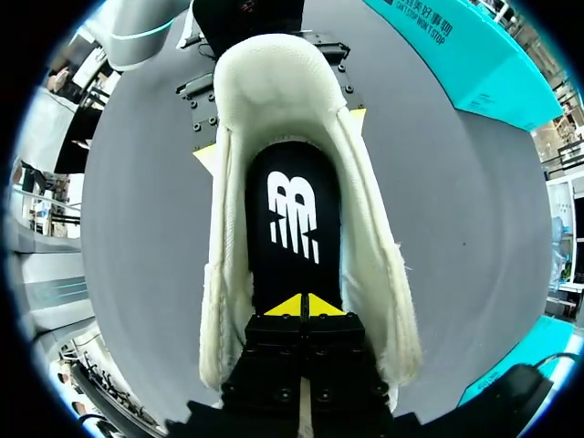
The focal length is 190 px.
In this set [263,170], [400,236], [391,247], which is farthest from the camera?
[400,236]

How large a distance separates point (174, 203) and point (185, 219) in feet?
0.078

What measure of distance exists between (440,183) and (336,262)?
0.440 ft

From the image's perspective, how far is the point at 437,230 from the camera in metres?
0.150

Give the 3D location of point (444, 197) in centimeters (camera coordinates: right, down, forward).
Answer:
(13.5, -2.6, 15.1)

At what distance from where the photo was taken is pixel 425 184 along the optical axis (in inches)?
6.01

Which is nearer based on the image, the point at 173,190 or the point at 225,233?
the point at 225,233

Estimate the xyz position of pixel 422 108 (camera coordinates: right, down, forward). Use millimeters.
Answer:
(130, -131, 158)

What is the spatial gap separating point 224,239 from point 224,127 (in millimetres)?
48

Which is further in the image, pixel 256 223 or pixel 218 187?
pixel 256 223

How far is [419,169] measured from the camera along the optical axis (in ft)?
0.504

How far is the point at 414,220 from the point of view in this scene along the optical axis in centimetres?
15.1

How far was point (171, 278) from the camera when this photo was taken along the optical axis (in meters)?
0.155

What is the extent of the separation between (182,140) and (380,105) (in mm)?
213

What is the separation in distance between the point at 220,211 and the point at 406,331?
0.092 metres

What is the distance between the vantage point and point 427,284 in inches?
5.79

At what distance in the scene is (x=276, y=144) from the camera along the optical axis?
106mm

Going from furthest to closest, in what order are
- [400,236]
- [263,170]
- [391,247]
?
[400,236], [263,170], [391,247]

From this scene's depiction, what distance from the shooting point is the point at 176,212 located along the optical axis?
6.25 inches

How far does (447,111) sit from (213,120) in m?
0.250

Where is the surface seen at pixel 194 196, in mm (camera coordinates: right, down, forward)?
(-106, -27, 159)

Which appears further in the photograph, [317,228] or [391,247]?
[317,228]

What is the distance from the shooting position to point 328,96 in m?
0.062
